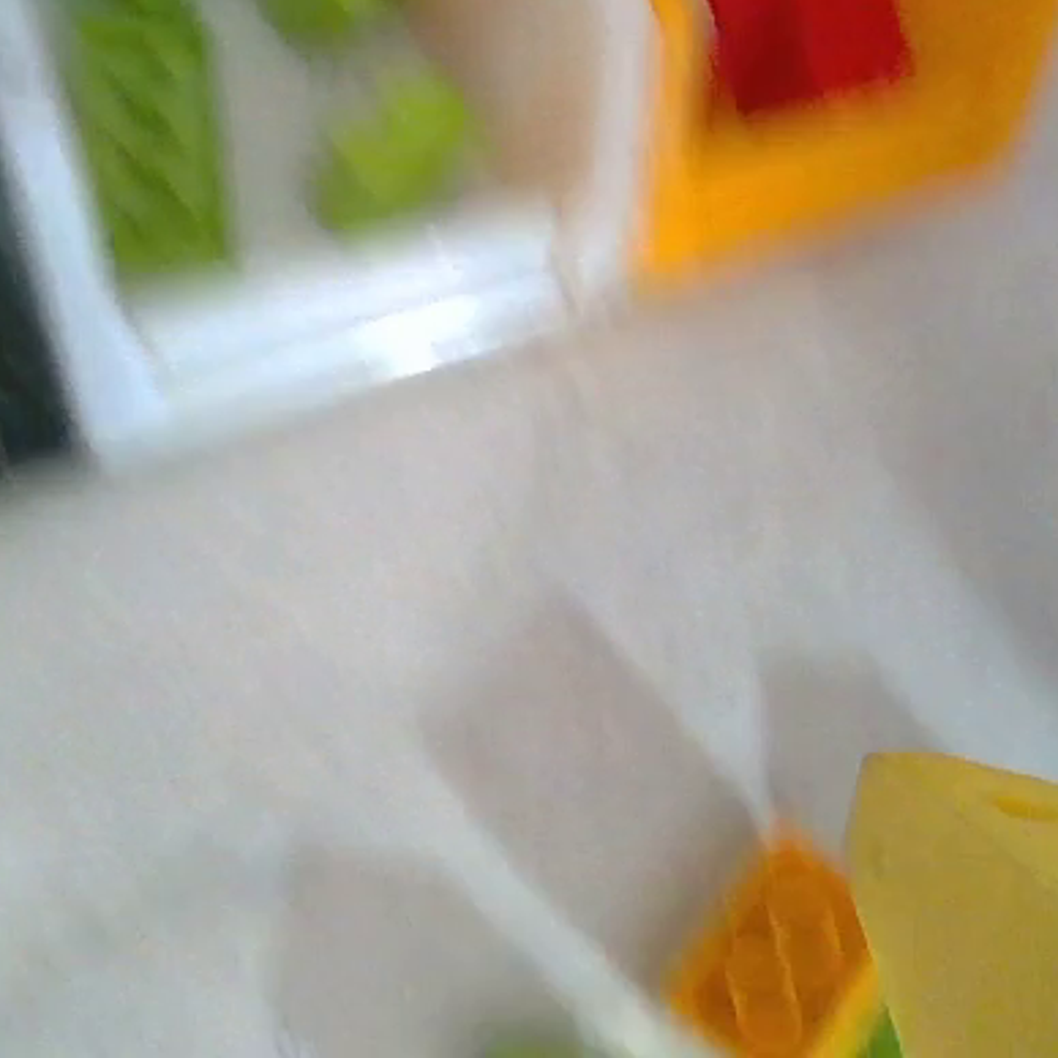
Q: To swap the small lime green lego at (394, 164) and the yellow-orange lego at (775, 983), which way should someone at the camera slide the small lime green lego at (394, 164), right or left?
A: right
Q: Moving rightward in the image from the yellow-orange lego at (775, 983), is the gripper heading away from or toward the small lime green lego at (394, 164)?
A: away from
